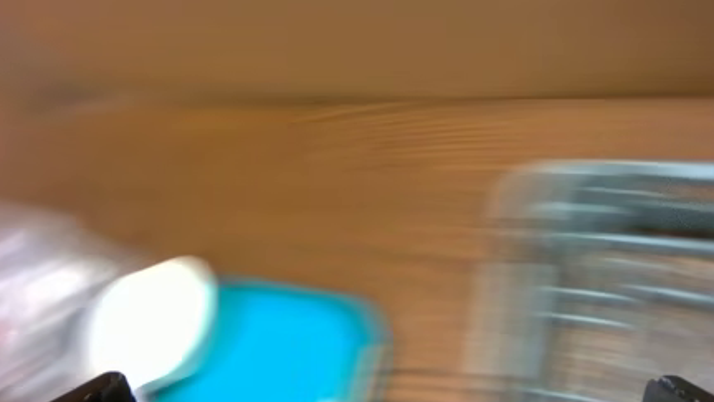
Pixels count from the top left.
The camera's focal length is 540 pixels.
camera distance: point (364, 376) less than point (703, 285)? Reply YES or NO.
NO.

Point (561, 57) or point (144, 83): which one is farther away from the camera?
Looks like point (144, 83).

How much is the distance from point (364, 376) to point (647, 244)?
Just about 239mm.

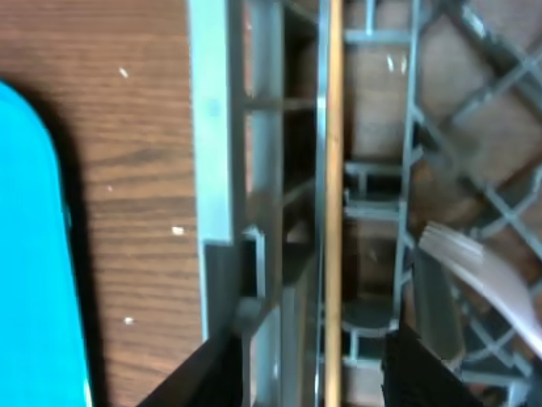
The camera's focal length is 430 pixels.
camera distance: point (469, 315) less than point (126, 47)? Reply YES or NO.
YES.

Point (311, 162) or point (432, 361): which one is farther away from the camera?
Looks like point (311, 162).

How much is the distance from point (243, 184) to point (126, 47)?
Just about 144mm.

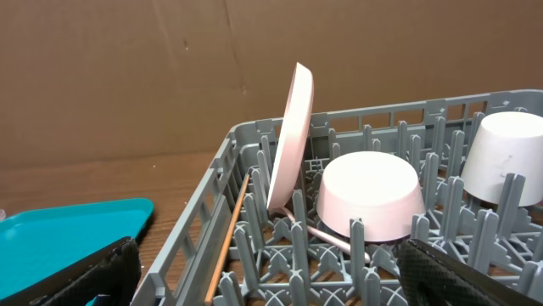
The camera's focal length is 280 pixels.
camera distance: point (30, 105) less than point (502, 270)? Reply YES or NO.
NO.

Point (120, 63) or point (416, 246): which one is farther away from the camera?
Looks like point (120, 63).

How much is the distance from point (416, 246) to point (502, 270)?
Just about 267mm.

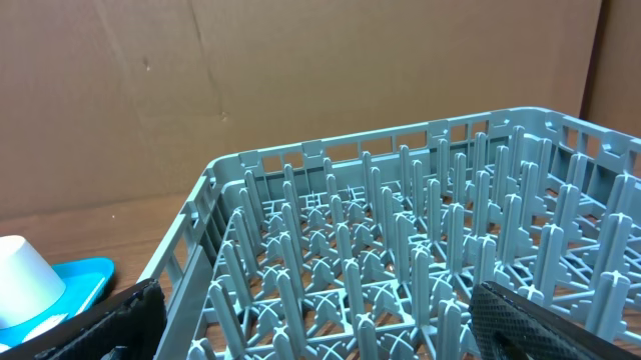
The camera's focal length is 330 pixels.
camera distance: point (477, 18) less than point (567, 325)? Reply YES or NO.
NO.

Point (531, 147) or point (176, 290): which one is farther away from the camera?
Looks like point (531, 147).

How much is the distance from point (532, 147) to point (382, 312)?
Just about 335mm.

